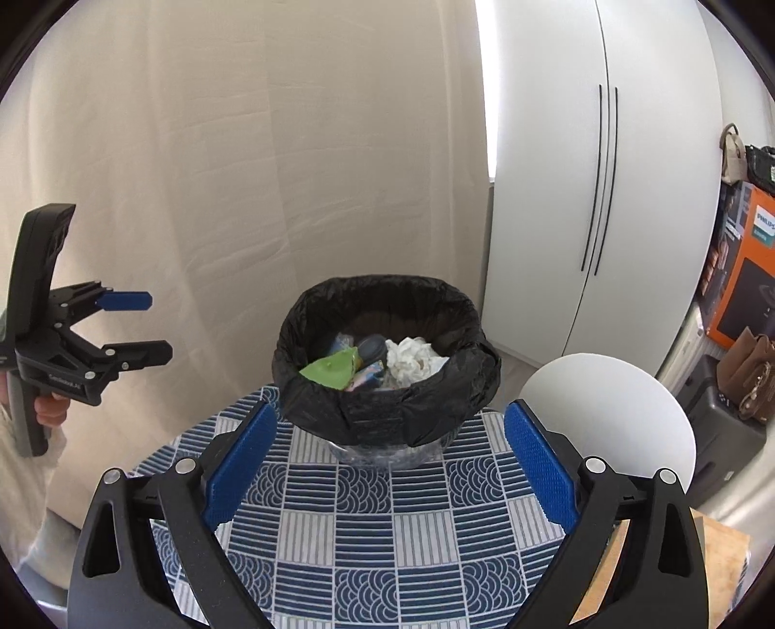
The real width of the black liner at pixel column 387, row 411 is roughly 24.0 centimeters.
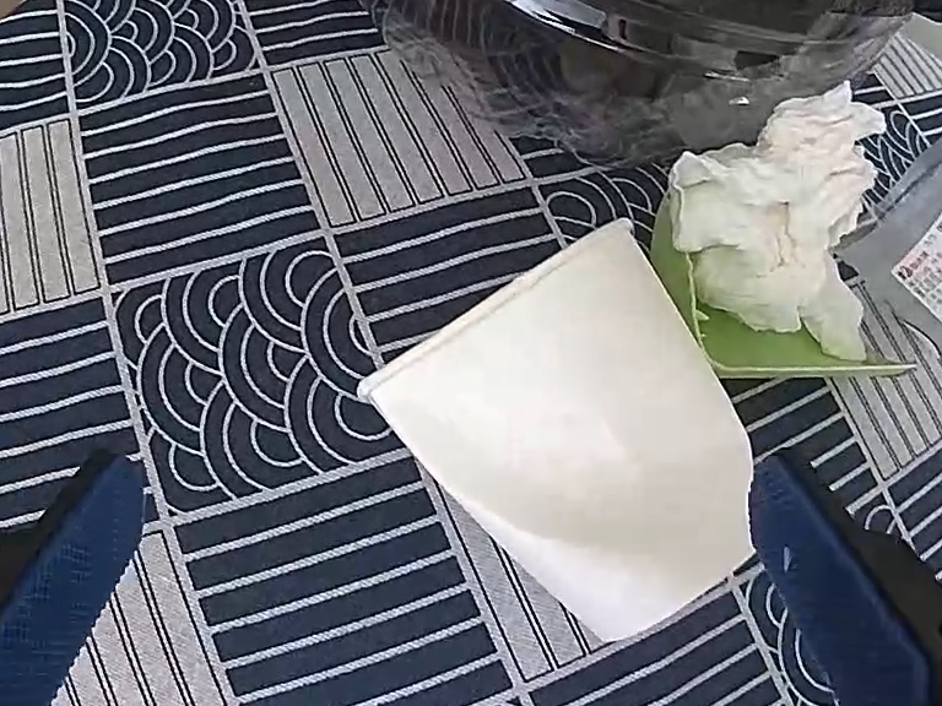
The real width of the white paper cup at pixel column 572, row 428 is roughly 6.7 centimeters.
